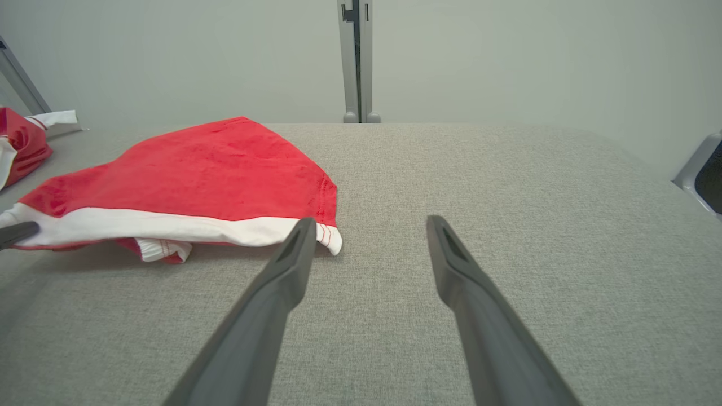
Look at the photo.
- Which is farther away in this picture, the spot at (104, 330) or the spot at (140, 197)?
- The spot at (140, 197).
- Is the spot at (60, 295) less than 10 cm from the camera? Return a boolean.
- False
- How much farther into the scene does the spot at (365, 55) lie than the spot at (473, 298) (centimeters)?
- 64.6 cm.
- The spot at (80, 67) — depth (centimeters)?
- 76.6 cm.
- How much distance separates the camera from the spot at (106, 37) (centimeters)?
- 71.4 cm.
